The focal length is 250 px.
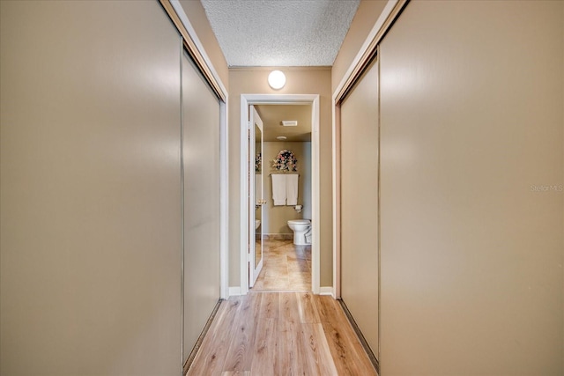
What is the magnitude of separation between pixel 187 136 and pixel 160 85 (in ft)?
1.37

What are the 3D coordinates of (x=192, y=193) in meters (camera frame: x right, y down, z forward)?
(-0.60, 0.04, 1.64)

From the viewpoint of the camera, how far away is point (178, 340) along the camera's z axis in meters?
1.38

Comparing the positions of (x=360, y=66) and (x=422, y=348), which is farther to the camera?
(x=360, y=66)

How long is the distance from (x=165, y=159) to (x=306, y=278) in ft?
8.00

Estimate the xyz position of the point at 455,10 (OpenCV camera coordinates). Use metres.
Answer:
(0.56, -0.58, 0.80)

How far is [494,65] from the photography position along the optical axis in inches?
26.1

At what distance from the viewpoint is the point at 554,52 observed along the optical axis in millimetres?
526

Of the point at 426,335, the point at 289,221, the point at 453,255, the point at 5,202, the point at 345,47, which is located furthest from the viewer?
the point at 289,221

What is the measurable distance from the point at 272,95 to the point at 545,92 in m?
2.28

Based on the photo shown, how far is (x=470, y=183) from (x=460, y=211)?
99 millimetres

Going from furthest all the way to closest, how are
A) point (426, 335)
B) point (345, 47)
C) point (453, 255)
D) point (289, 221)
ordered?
1. point (289, 221)
2. point (345, 47)
3. point (426, 335)
4. point (453, 255)

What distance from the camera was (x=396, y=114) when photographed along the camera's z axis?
126cm

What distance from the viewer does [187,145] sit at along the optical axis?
5.01ft

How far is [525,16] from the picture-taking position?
583mm

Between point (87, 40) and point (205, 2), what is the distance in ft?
4.29

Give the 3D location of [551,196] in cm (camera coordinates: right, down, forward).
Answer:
(59, 2, 54)

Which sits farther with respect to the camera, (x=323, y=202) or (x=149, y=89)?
(x=323, y=202)

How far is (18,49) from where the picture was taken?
1.73ft

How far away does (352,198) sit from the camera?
209 cm

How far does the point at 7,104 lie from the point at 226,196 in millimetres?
1965

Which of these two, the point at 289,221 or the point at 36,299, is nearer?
the point at 36,299

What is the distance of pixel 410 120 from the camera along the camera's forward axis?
3.68 ft
